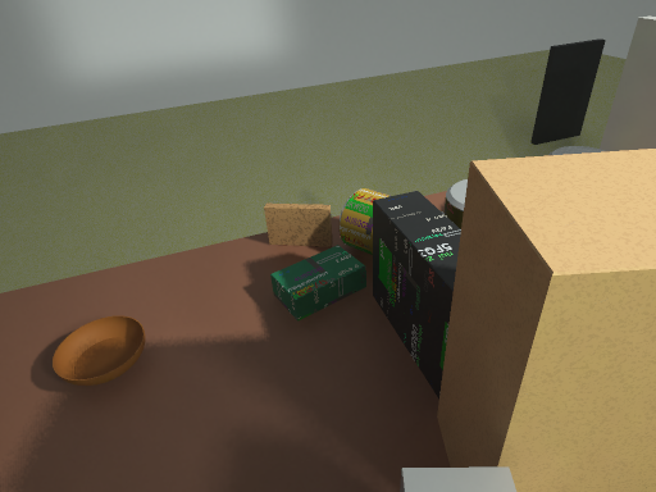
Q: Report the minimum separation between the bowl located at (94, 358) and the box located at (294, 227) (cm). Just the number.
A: 19.3
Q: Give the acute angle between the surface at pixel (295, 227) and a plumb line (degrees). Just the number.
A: 0
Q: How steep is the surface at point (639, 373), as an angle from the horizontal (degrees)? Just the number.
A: 90
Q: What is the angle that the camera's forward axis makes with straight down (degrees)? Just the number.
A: 56
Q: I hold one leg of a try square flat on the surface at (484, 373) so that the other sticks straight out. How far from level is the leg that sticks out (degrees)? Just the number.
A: 0
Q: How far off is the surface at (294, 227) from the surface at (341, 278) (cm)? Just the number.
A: 12.2
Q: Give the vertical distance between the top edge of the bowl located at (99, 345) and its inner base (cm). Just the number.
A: 1.8
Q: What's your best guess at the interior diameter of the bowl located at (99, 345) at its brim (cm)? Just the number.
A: 7.9
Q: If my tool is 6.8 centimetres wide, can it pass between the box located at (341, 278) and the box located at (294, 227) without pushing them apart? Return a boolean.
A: False
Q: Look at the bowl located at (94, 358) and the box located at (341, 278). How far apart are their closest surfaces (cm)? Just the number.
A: 13.6
